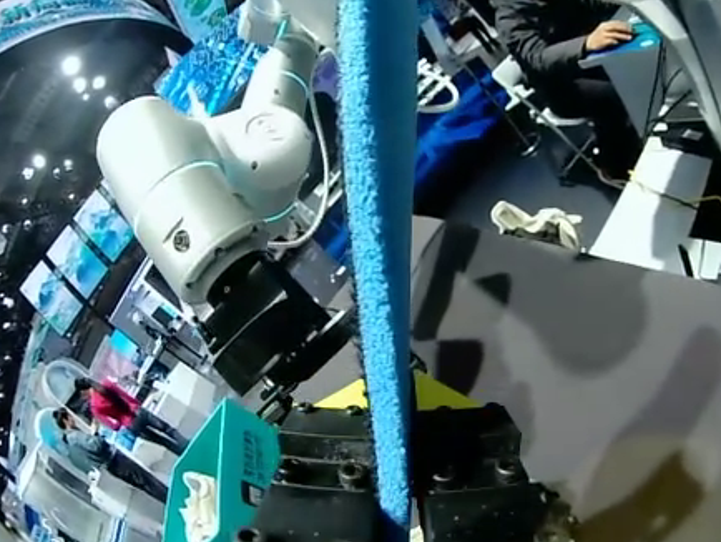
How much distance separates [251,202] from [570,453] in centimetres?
38.7

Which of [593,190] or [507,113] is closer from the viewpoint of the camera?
[593,190]

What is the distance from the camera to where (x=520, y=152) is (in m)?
2.207

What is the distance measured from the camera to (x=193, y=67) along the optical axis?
184.9 centimetres

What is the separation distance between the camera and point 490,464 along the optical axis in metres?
0.067

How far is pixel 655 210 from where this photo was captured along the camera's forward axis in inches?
20.95

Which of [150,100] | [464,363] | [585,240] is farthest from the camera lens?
[585,240]

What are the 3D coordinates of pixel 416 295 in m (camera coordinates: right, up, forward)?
(0.105, -0.046, 0.666)

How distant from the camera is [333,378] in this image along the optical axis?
0.707 metres

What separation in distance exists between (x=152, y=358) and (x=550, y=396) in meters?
6.462

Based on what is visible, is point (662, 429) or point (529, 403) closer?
point (662, 429)

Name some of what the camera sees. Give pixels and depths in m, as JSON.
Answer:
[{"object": "thin blue foam insole", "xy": [376, 163], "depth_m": 0.046}]

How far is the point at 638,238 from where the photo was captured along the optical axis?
53.9cm

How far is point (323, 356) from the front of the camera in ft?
0.865

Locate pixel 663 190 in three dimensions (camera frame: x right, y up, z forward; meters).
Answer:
(0.643, 0.164, 0.532)

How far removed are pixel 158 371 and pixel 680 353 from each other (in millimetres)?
6557

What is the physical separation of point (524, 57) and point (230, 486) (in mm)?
1490

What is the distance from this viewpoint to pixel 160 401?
14.284 ft
